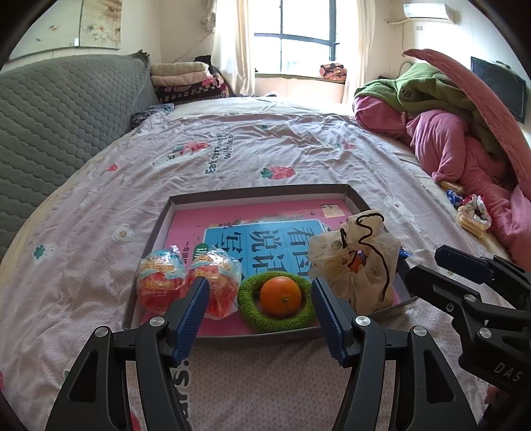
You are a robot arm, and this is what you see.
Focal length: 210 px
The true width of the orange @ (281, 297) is 0.038 meters.
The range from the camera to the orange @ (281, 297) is 0.172 meters.
